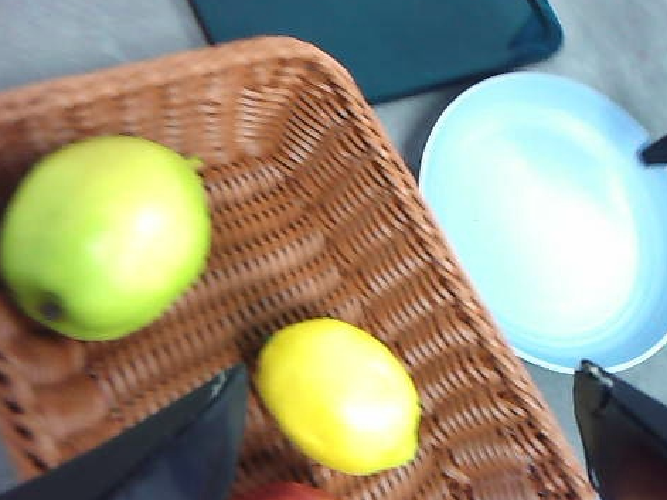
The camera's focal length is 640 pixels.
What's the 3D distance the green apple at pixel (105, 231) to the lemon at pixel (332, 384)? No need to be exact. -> 0.11 metres
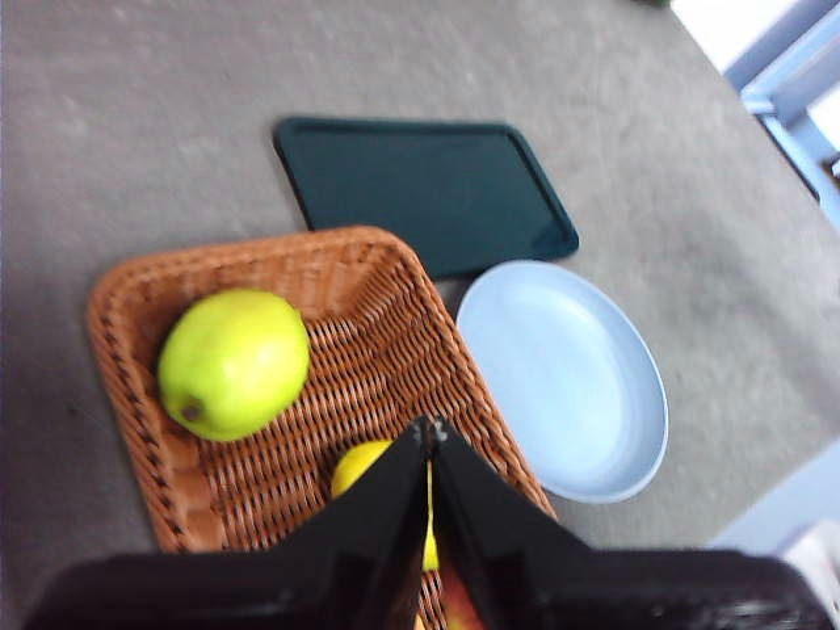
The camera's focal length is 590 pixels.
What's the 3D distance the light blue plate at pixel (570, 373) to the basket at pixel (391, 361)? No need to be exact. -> 0.18 metres
